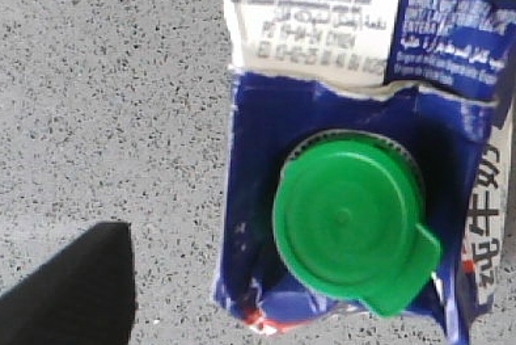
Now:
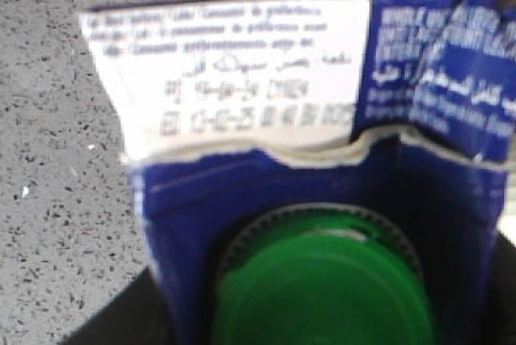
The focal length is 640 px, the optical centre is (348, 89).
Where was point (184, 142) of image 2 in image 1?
moved
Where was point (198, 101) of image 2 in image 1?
moved
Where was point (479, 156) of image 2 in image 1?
moved
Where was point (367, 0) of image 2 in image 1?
moved
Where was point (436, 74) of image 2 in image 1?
moved
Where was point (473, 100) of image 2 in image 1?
moved
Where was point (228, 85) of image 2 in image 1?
moved
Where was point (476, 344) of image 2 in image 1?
on the gripper
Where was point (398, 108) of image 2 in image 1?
moved
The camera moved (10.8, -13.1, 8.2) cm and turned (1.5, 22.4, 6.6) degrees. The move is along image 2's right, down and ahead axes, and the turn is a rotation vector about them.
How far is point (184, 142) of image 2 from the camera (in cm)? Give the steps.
In image 1: it moved, so can't triangulate
Depth ≈ 8.1 cm
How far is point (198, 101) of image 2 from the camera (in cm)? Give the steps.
In image 1: it moved, so can't triangulate
Depth ≈ 7.9 cm
